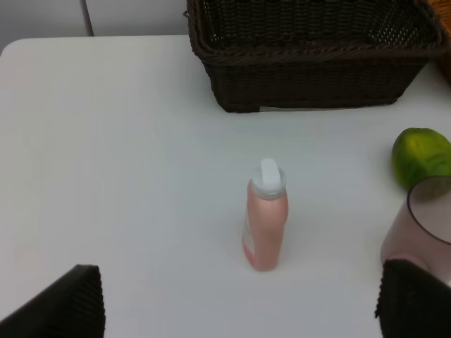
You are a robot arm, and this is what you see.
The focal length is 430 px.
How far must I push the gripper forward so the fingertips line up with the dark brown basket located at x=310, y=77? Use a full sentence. The approach depth from the fingertips to the dark brown basket located at x=310, y=77 is about 38.6 centimeters.
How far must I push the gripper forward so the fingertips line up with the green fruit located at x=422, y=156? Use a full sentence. The approach depth from the fingertips to the green fruit located at x=422, y=156 is about 30.2 centimeters.
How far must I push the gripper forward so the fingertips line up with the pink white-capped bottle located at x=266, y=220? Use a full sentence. The approach depth from the fingertips to the pink white-capped bottle located at x=266, y=220 is about 19.8 centimeters.
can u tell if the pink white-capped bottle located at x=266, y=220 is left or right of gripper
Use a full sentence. With the gripper as reference, the pink white-capped bottle located at x=266, y=220 sits to the right.
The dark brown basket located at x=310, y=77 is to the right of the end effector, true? Yes
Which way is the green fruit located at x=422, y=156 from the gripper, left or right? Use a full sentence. In the photo, the green fruit located at x=422, y=156 is found to the right of the gripper.
